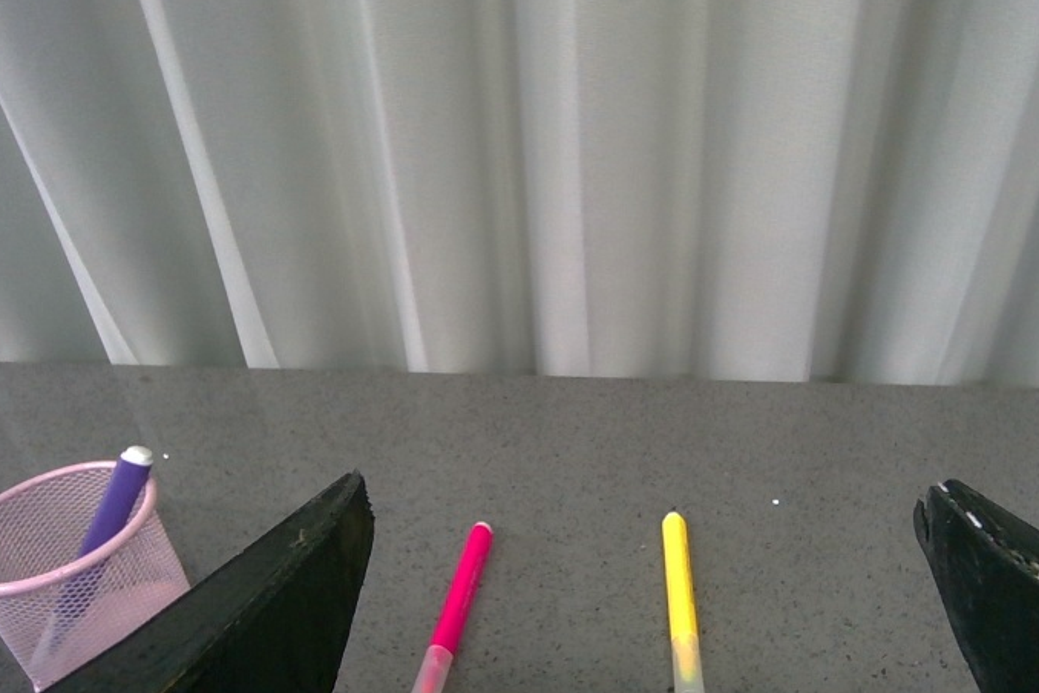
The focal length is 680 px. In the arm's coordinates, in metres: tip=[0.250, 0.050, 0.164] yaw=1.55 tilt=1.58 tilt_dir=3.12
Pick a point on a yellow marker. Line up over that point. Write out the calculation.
Yellow marker: pixel (687, 664)
Going straight down, the gripper lands: below the image
Error right in the image ≈ 0.026 m
Error up in the image ≈ 0.154 m
Image right, in the arm's axes = (cos(yaw), sin(yaw)) = (cos(1.55), sin(1.55)) = (0.021, 1.000)
Image up, in the arm's axes = (-sin(yaw), cos(yaw)) = (-1.000, 0.021)
Move = error right × image right + error up × image up = 0.026 × (0.021, 1.000) + 0.154 × (-1.000, 0.021) = (-0.153, 0.029) m
Goal = tip + move = (0.250, 0.050) + (-0.153, 0.029) = (0.097, 0.079) m
Distance to move = √((-0.153)² + 0.029²) = 0.156 m
Lined up to begin with (within 0.02 m)? 0.156 ≥ 0.02, so no
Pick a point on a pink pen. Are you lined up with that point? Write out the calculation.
Pink pen: pixel (439, 656)
Going straight down, the gripper lands: below the image
Error right in the image ≈ -0.106 m
Error up in the image ≈ 0.159 m
Image right, in the arm's axes = (cos(yaw), sin(yaw)) = (cos(1.55), sin(1.55)) = (0.021, 1.000)
Image up, in the arm's axes = (-sin(yaw), cos(yaw)) = (-1.000, 0.021)
Move = error right × image right + error up × image up = -0.106 × (0.021, 1.000) + 0.159 × (-1.000, 0.021) = (-0.161, -0.103) m
Goal = tip + move = (0.250, 0.050) + (-0.161, -0.103) = (0.089, -0.053) m
Distance to move = √((-0.161)² + (-0.103)²) = 0.191 m
Lined up (within 0.02 m)? 0.191 ≥ 0.02, so no
